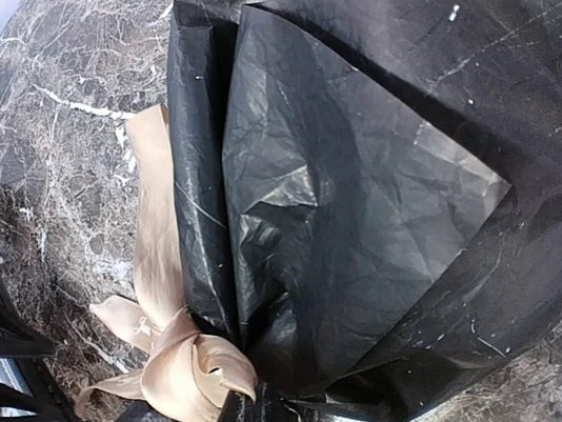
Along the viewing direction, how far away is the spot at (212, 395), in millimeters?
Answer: 110 millimeters
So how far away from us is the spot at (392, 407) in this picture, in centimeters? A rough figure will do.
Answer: 11 centimeters
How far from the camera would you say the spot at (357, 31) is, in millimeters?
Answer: 80 millimeters
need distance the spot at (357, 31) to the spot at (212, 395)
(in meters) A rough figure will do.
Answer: 0.12 meters
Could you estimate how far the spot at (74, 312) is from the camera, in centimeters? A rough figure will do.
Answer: 24 centimeters
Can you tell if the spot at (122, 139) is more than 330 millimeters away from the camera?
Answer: Nope
